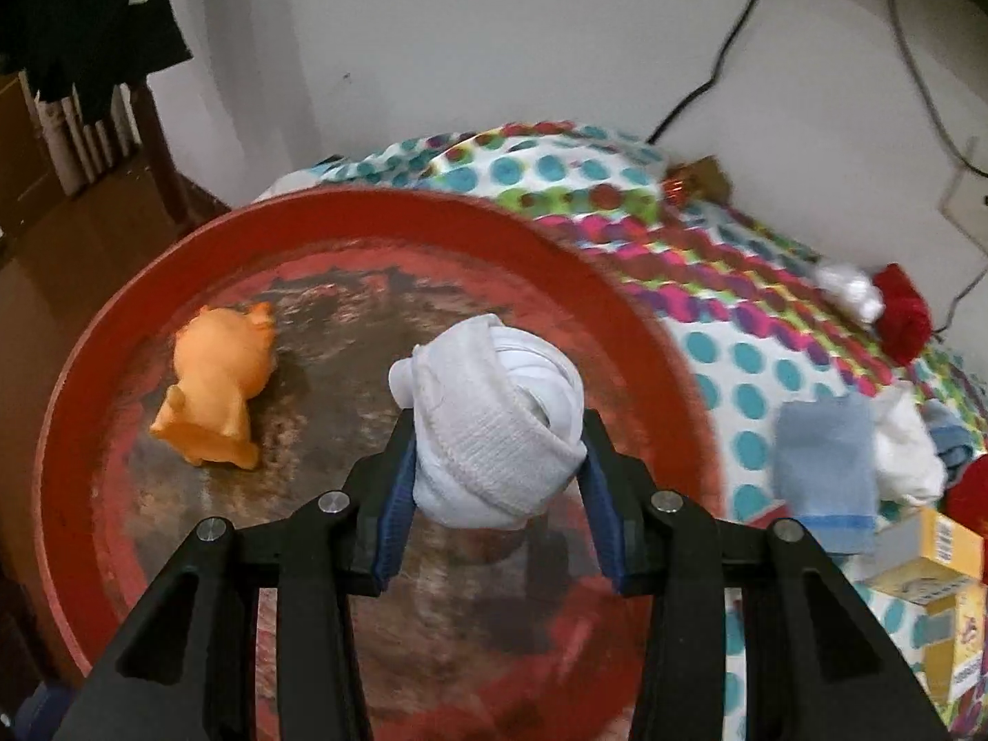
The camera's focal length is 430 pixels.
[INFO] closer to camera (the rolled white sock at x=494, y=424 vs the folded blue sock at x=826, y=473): The rolled white sock
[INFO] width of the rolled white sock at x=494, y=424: 1.7 inches
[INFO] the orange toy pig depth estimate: 5.8 inches
